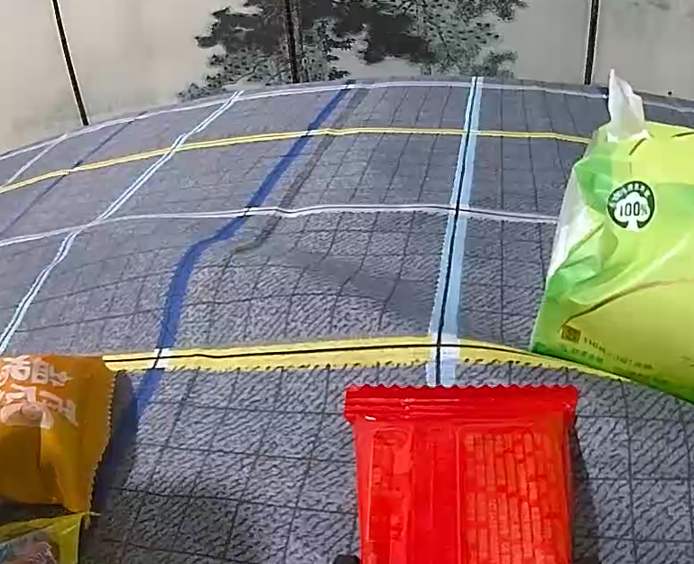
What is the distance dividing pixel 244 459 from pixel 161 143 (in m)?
0.326

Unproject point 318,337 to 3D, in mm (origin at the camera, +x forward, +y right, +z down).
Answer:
(188, -10, 18)

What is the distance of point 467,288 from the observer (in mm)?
201

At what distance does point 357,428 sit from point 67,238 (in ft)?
0.812

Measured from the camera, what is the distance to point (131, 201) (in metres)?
0.323

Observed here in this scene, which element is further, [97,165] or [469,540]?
[97,165]

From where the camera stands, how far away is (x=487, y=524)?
0.345 feet

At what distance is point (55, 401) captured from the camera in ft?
0.488

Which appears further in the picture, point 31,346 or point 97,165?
point 97,165

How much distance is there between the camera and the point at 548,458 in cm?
11.7

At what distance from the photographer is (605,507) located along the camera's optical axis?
117 mm

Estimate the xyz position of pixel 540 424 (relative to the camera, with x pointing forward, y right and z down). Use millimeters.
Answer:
(126, 47, 34)

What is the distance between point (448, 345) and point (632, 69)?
895 millimetres

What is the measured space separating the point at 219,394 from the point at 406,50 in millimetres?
831

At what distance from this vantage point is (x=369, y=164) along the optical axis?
1.002 ft

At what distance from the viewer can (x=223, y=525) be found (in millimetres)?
133

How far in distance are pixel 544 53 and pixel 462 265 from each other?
0.802 meters

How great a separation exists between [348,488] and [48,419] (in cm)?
9.1

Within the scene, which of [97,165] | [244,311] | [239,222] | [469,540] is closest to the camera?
[469,540]

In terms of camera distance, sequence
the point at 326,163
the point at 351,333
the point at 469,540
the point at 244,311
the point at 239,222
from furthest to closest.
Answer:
the point at 326,163, the point at 239,222, the point at 244,311, the point at 351,333, the point at 469,540

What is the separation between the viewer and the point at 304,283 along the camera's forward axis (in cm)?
21.6

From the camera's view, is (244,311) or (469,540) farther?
(244,311)

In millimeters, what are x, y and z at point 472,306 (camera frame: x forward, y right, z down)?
(192, 44, 8)
